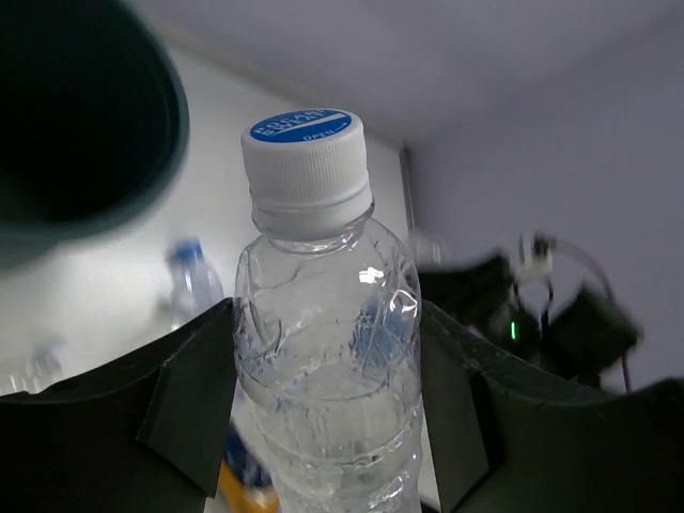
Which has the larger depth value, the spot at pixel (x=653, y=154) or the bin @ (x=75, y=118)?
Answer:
the spot at pixel (x=653, y=154)
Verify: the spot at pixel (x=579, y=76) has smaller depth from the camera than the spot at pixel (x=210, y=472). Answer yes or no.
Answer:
no
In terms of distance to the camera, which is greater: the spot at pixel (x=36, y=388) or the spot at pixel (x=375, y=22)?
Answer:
the spot at pixel (x=375, y=22)
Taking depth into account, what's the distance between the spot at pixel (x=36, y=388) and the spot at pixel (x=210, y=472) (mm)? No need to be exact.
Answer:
423 mm
